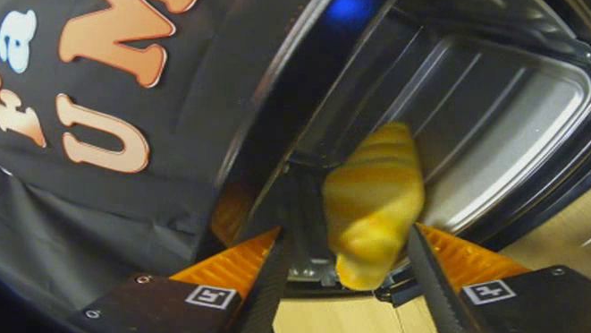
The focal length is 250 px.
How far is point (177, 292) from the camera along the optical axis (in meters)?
0.08

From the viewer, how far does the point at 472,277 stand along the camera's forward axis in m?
0.08

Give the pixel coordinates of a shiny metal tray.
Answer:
(502, 127)

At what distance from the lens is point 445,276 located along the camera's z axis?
0.09 meters

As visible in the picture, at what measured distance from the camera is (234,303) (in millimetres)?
79

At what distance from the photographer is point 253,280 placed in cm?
10.2

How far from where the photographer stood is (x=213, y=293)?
81mm

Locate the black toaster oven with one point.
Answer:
[341,55]

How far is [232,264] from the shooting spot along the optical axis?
113 millimetres
